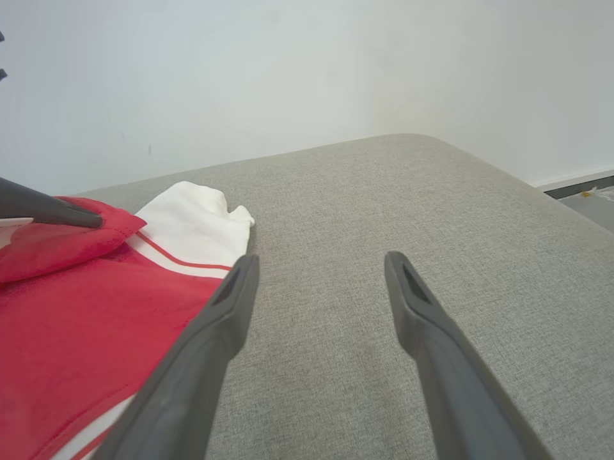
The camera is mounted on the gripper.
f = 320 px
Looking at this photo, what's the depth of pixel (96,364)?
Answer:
0.175 m
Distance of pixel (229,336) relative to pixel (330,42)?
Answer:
0.650 m
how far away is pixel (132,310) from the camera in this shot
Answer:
0.204 m
